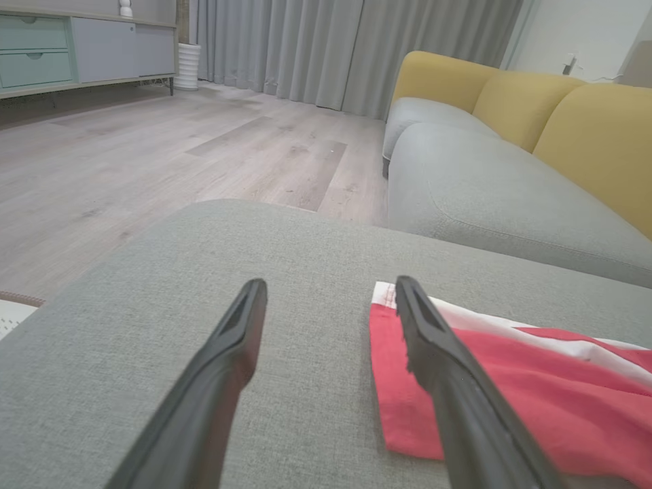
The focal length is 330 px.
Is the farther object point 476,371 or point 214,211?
point 214,211

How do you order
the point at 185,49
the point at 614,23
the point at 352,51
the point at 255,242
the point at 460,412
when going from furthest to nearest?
1. the point at 352,51
2. the point at 185,49
3. the point at 614,23
4. the point at 255,242
5. the point at 460,412

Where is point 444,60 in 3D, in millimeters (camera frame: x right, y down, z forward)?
(911, -1420, 2577)

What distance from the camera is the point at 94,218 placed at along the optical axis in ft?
3.282

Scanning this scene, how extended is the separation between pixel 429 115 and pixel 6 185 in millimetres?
1873

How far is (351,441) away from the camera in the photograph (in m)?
0.191

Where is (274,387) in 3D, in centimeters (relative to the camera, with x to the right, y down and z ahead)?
(-3.4, 9.4, 21.4)

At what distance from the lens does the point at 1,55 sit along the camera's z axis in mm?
1381

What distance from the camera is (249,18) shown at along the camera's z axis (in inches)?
132.55

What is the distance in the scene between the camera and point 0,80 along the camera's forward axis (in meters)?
1.400

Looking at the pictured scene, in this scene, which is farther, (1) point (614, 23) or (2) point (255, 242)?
(1) point (614, 23)

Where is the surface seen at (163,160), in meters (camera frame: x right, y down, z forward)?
(-0.725, -0.374, 1.494)

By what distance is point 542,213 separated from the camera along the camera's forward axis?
693mm

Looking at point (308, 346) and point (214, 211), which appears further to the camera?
point (214, 211)

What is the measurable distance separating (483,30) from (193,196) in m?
3.337

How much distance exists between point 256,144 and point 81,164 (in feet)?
2.969

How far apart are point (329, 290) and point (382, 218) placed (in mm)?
1139

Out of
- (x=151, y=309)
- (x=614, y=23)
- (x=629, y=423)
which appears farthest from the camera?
(x=614, y=23)

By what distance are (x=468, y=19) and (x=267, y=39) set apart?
1.956 metres

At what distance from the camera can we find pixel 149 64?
2.326 meters

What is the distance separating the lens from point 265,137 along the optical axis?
2.134 m

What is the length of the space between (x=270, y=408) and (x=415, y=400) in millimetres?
89

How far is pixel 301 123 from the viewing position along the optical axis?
2.699 m
